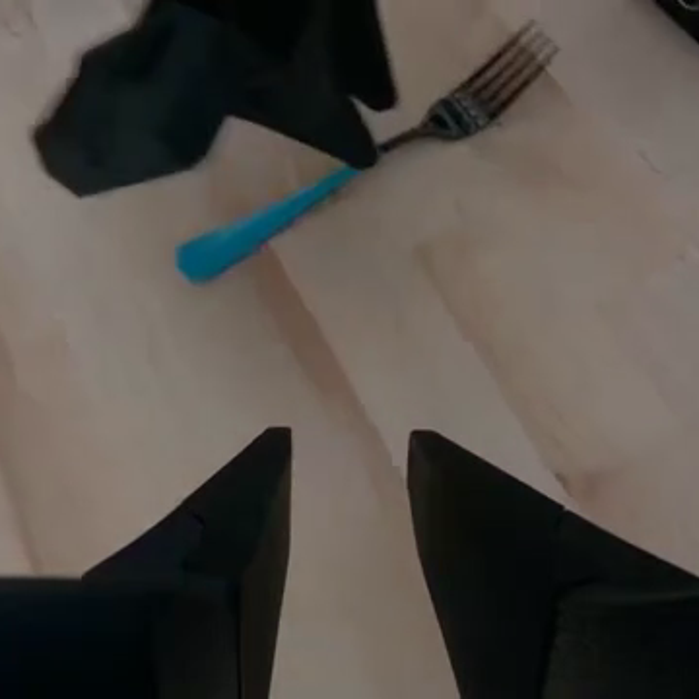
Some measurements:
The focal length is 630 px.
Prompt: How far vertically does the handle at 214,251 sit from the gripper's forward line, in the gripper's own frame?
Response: 0.007 m up.

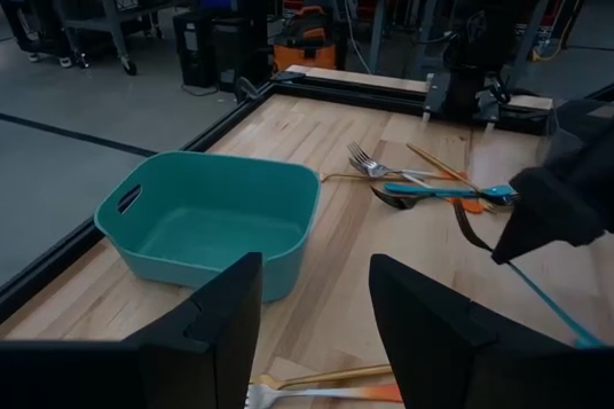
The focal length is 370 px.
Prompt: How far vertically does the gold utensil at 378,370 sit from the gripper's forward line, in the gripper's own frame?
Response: 0.172 m down.

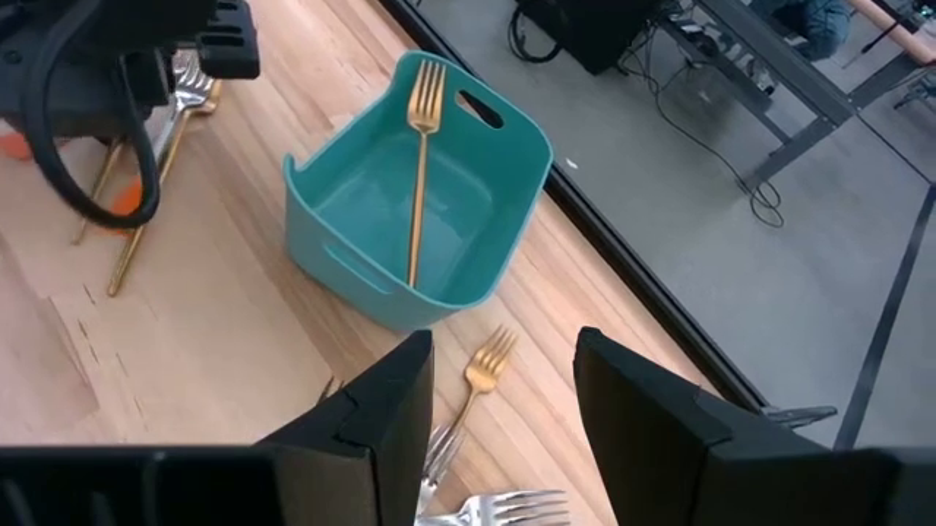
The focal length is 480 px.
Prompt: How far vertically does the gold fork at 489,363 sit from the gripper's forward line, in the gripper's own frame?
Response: 0.134 m down.

